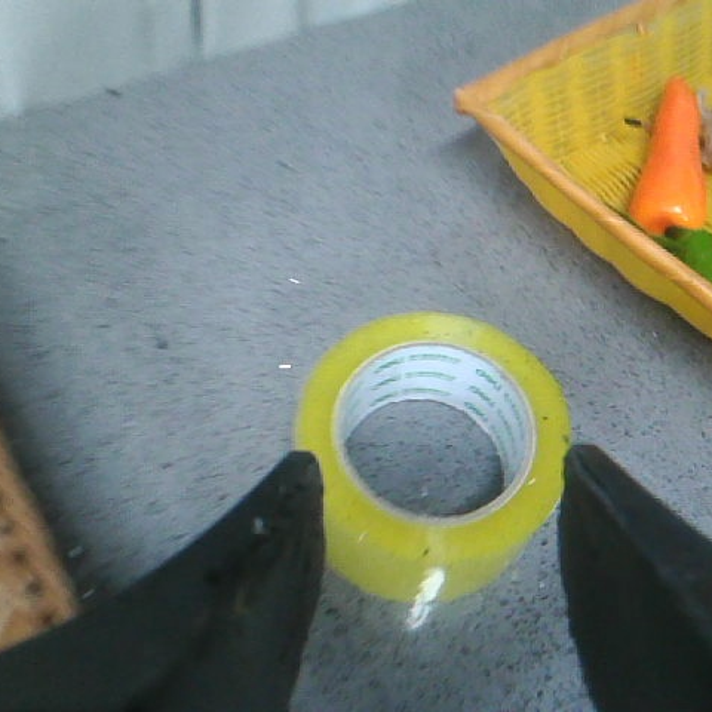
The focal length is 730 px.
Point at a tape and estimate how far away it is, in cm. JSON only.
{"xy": [448, 359], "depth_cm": 32.1}
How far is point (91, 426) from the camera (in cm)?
31.9
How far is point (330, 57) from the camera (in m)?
0.49
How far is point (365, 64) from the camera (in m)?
0.49
